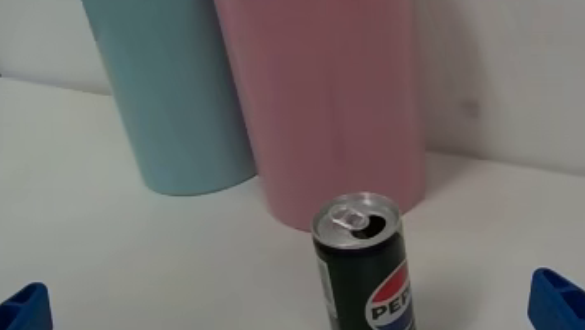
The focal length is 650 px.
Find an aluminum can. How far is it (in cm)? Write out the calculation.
Position in the image: (368, 287)
Edge pixels: (323, 294), (409, 281)
Size in pixels = √((409 - 323)² + (294 - 281)²) = 87 px
True size ≈ 5.1 cm
Distance from the camera = focal length × true size / size in pixels = 650 × 5.1 / 87 = 38.1 cm
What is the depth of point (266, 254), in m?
0.530
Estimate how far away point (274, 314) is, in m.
0.464
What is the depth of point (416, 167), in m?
0.550
